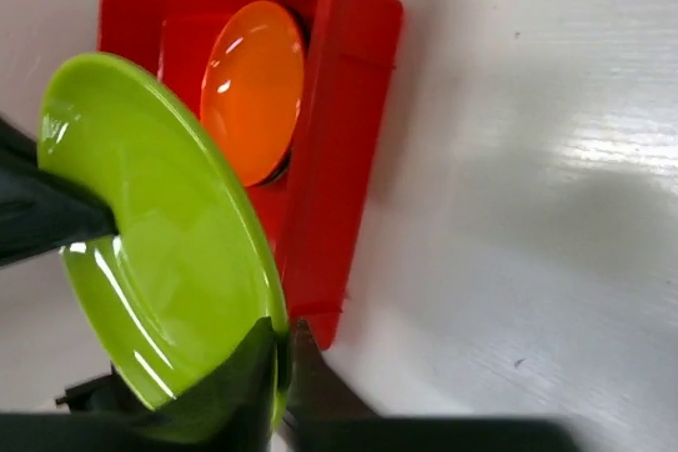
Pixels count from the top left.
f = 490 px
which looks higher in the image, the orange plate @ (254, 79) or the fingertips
The orange plate @ (254, 79).
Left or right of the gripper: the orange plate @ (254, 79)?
Left.
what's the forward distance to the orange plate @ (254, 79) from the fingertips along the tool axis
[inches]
11.7 inches.
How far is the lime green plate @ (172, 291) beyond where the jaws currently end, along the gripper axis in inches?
1.7 inches.
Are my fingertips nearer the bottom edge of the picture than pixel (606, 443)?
No.
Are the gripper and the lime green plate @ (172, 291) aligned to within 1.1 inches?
No.
